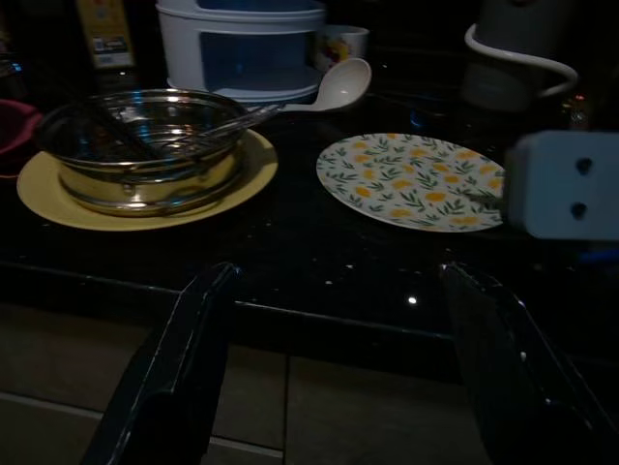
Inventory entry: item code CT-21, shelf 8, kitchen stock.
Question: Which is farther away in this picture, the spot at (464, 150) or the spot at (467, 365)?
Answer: the spot at (464, 150)

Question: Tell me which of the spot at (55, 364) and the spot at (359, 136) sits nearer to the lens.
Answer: the spot at (55, 364)

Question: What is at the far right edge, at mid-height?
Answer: A pale grey-blue object with two dark holes

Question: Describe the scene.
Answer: A dimly lit, glossy dark countertop holds kitchenware, with two dark gripper fingers reaching in from the bottom. On the left a shiny round pan sits on a yellow plate, and to the right lies a plate with a leaf and fruit pattern. Behind them are a white stacked container, a ladle and a cup.

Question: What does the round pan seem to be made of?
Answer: Metal

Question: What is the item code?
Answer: The item code is CT-21.

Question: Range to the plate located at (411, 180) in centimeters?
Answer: approx. 38.8 cm

